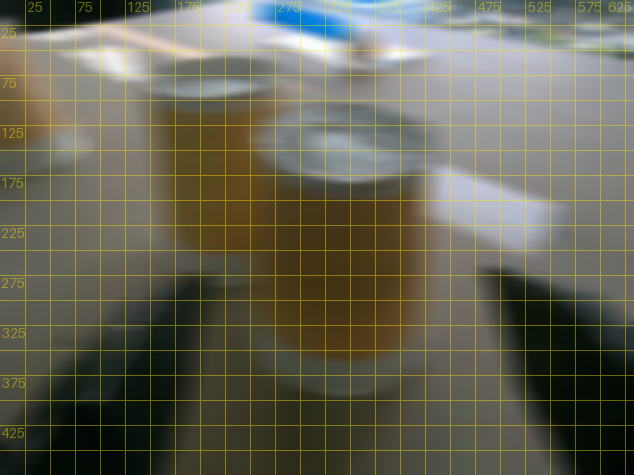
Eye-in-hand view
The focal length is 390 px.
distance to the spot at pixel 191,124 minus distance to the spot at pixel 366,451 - 0.9 in.
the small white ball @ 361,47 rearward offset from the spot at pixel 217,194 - 9.6 in.
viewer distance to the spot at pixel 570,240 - 8.1 in.
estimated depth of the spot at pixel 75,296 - 7.0 in.
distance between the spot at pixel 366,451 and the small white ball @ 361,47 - 15.3 in.
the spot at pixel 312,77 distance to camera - 16.2 in.
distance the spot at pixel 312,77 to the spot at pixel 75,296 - 12.8 in.
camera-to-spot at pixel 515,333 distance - 3.5 in.
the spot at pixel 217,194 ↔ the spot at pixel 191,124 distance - 1.1 in.
